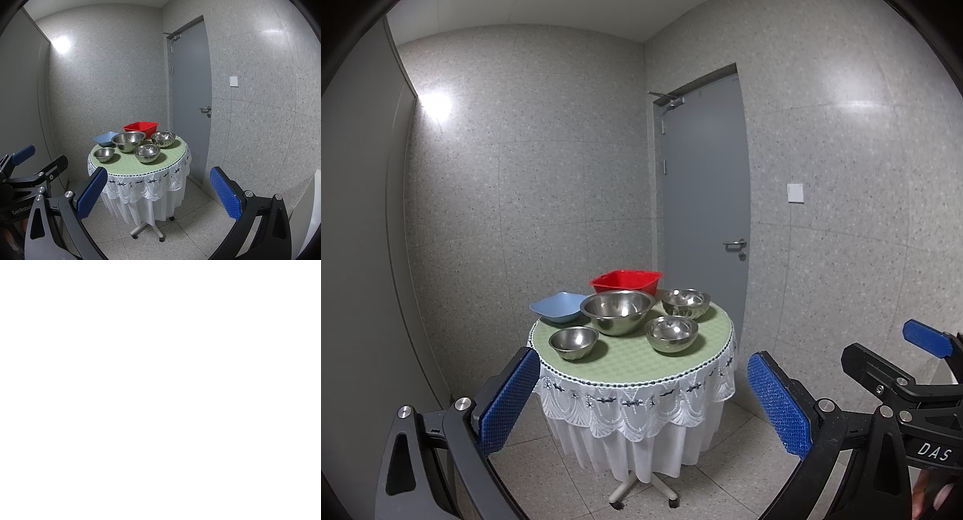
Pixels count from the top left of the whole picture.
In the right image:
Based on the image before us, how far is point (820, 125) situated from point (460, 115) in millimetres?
1980

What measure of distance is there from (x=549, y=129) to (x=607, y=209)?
69.8 cm

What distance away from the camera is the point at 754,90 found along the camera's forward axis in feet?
3.199

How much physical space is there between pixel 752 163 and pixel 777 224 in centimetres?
35.8

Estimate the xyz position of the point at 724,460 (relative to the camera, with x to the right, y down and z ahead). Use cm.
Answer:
(47.3, 101.5, 96.7)

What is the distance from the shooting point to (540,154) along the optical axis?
4.573ft

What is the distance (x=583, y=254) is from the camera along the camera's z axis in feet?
5.450

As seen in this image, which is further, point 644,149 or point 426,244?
point 644,149

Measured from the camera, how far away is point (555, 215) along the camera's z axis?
1528 millimetres

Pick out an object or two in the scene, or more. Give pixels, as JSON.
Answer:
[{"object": "grey door", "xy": [702, 207]}, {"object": "blue bowl", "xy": [558, 306]}, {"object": "red square basin", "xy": [627, 280]}, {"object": "small steel bowl", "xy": [573, 342]}, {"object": "small round table", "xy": [638, 360]}, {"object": "fluted steel bowl", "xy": [686, 302]}]

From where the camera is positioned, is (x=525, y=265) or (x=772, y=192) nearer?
(x=772, y=192)

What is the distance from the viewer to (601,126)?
5.056 feet

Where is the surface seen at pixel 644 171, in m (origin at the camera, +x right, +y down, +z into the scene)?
(0.070, -0.727, 1.780)

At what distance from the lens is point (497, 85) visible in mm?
1129

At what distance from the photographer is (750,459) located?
93.4 centimetres

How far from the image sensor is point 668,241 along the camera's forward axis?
1.967 metres

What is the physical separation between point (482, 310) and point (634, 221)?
48.95 inches
